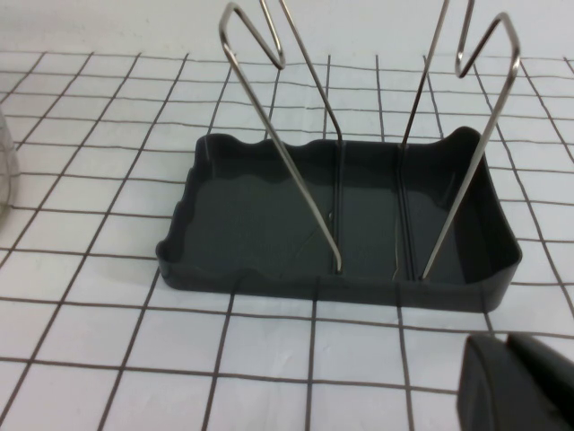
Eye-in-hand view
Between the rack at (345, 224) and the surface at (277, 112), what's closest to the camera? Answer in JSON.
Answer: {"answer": "rack at (345, 224)"}
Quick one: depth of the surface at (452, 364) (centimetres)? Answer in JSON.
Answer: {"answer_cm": 29.9}
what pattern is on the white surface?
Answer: dark grid lines
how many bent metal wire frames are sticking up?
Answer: two
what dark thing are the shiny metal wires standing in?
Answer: tray
